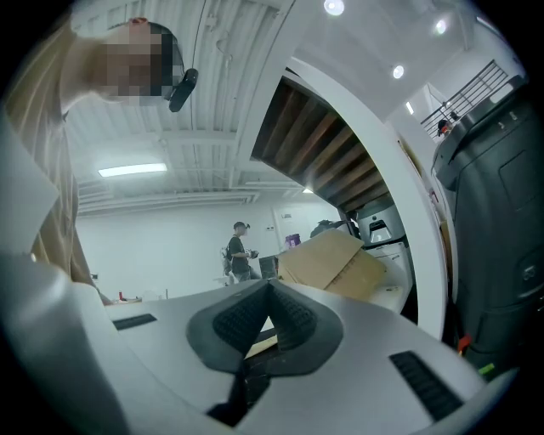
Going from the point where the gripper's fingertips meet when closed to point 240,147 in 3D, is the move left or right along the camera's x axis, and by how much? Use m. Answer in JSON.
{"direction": "left", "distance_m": 0.452}

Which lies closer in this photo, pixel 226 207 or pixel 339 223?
pixel 339 223

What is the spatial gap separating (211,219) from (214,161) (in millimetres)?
1363

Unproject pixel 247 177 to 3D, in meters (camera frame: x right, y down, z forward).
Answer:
(-0.539, -0.862, 2.776)

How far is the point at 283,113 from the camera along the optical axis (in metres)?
1.362

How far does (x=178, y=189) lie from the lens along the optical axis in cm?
258.0

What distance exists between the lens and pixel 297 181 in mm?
2258

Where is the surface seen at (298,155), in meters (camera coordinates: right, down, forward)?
(0.427, -0.979, 1.904)

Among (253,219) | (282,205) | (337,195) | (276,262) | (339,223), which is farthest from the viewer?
(282,205)

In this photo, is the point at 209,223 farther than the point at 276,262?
Yes

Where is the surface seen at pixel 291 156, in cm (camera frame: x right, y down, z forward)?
(33.3, -99.3, 200.2)

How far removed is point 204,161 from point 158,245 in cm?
212.5

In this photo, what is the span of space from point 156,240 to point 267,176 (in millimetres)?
2941

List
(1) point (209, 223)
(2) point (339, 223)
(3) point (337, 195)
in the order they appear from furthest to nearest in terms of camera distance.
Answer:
(1) point (209, 223) → (3) point (337, 195) → (2) point (339, 223)

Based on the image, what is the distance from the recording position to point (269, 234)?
127.86 inches

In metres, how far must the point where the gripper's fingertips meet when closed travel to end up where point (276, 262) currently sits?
1.069

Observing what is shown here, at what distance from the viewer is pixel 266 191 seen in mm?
3536

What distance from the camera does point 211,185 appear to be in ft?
9.274

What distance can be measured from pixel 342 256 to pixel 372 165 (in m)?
1.639

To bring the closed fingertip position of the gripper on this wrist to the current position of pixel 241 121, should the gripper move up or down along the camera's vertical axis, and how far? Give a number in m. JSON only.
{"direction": "up", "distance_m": 1.244}

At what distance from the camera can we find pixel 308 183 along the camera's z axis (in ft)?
7.584

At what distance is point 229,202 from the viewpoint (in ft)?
10.293

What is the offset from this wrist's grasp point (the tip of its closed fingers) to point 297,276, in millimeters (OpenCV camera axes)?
(115, 205, 410)

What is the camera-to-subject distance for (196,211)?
2848 millimetres

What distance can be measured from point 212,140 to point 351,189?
240.7cm

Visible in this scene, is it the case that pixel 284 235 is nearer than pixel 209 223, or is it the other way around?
pixel 209 223

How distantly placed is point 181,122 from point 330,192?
2.673 m
